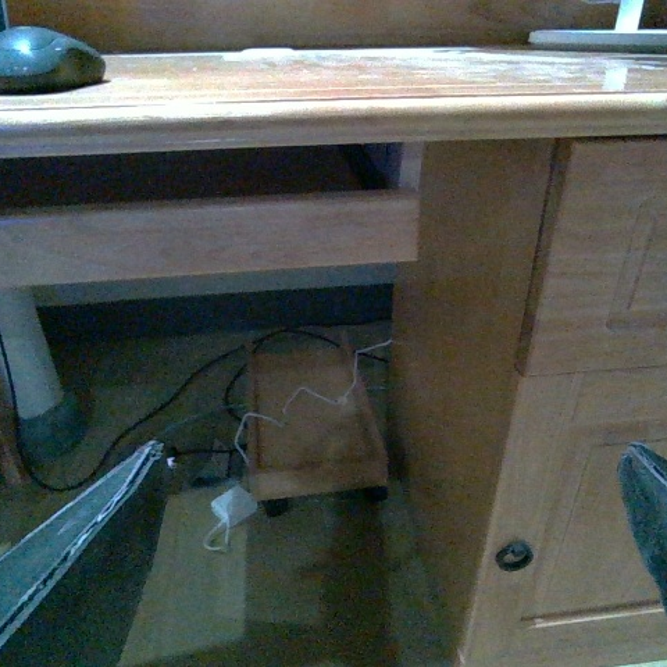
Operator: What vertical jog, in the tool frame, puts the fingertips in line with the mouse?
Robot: Should be 48 millimeters up.
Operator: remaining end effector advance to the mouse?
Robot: Looks like 344 millimeters.
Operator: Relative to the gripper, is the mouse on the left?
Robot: yes
